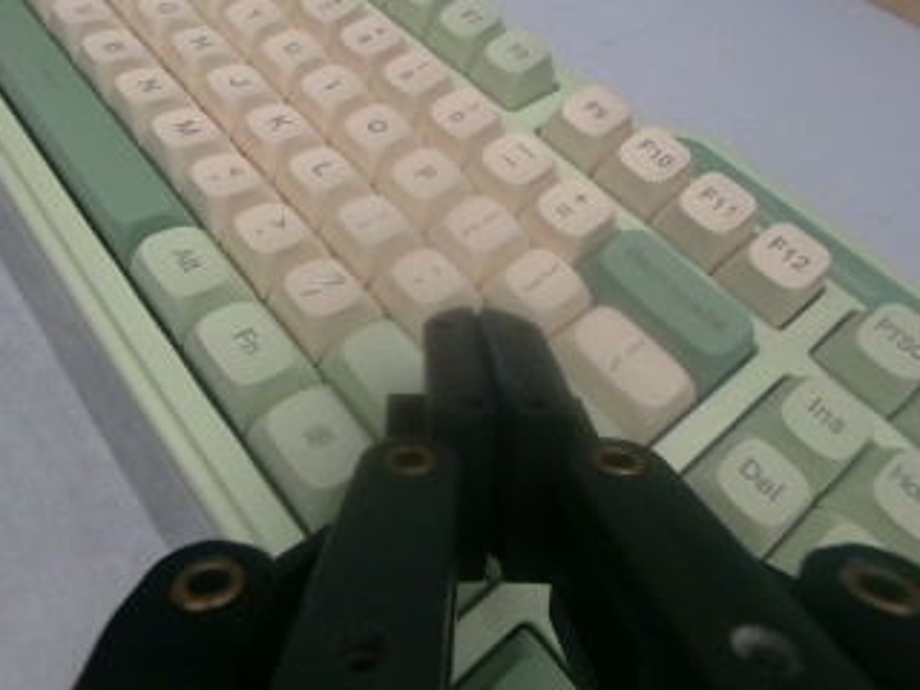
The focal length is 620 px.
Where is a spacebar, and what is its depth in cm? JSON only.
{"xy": [127, 199], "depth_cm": 13.1}
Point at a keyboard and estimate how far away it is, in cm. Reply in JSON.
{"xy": [300, 171], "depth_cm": 14.0}
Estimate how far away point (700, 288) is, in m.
0.127
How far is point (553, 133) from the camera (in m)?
0.155
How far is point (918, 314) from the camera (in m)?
0.135
